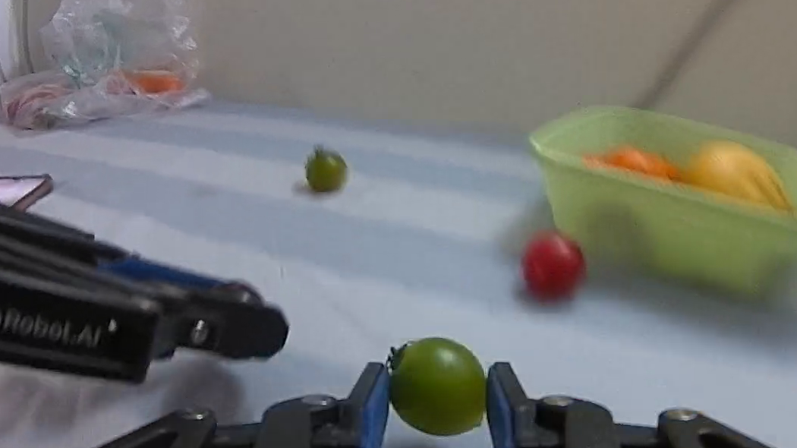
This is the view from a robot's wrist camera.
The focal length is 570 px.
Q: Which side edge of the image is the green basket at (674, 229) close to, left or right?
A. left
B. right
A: B
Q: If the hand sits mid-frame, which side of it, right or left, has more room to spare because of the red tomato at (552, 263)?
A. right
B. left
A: B
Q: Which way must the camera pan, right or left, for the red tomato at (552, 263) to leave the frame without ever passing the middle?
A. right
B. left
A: B
